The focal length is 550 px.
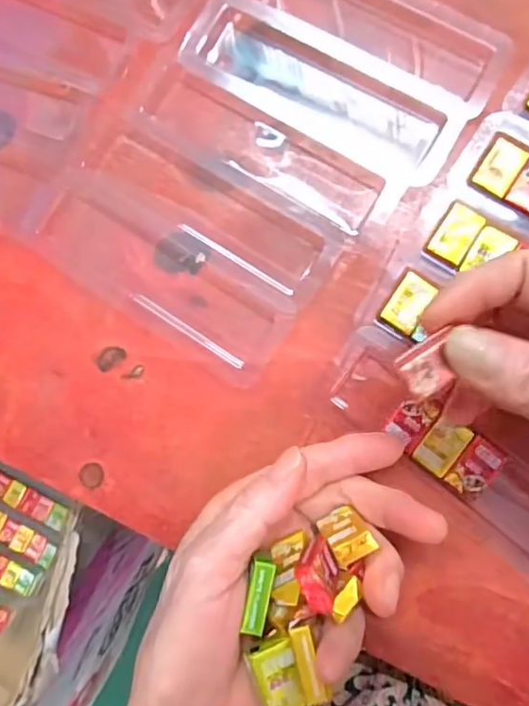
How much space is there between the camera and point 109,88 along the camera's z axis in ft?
0.913

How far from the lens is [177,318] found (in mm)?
268

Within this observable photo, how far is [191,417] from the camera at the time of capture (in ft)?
0.868

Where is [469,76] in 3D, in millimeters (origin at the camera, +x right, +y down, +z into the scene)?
(98, -132, 260)

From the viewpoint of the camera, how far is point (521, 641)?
0.793ft

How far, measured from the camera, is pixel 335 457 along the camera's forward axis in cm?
23.1

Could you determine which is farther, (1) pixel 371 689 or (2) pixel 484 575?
(1) pixel 371 689

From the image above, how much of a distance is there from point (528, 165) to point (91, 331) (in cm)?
22.0

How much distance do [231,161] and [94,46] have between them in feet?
0.309

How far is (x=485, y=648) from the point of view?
0.242 m

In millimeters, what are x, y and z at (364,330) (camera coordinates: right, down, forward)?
(47, -11, 258)

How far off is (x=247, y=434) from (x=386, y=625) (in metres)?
0.104

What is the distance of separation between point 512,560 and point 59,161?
0.287 meters

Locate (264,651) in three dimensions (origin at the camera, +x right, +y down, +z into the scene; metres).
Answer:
(0.000, 0.105, 0.197)

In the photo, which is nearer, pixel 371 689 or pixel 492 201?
pixel 492 201

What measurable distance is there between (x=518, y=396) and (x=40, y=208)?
0.773ft

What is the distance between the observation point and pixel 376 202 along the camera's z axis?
262 mm

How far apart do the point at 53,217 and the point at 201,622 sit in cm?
20.0

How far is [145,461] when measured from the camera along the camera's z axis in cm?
26.5

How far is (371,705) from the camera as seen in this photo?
27.0 centimetres
